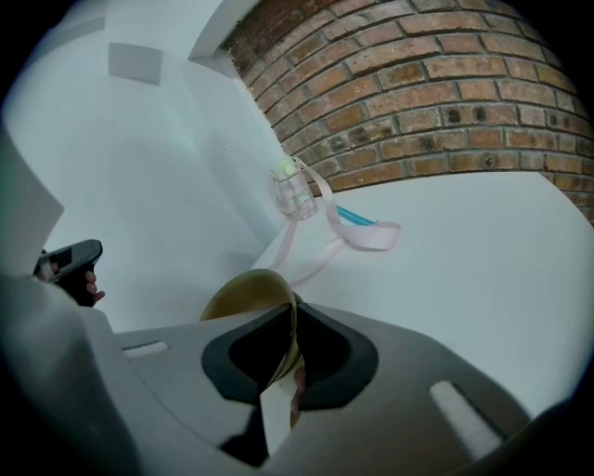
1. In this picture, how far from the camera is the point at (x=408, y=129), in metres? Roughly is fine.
0.24
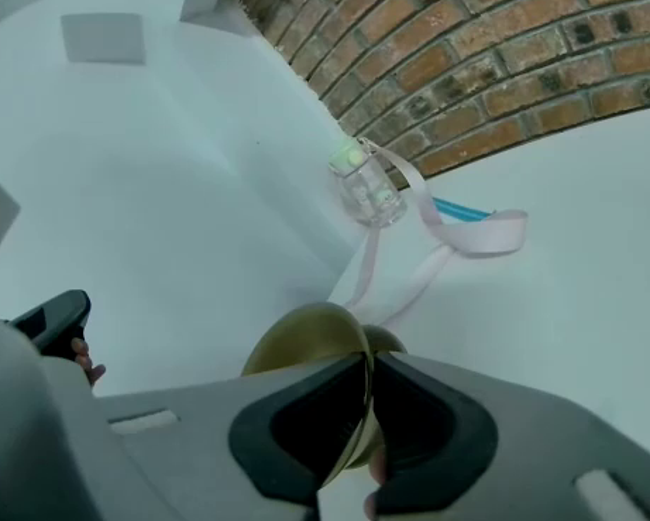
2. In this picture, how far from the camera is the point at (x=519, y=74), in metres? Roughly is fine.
0.18
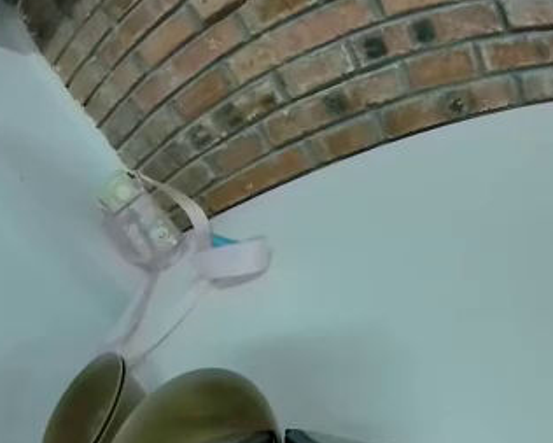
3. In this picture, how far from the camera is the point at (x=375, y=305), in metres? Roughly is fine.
0.18
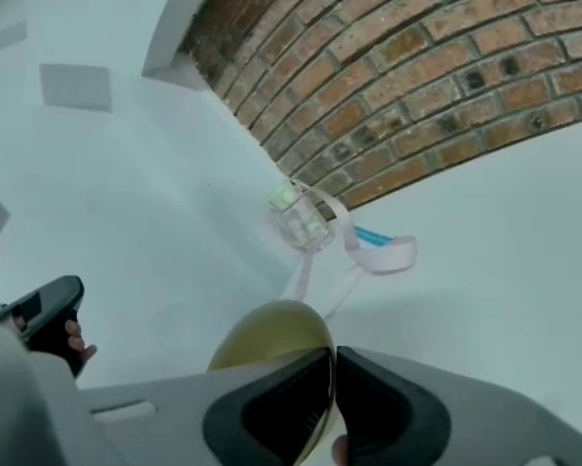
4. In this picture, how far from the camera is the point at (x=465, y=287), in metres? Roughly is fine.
0.15
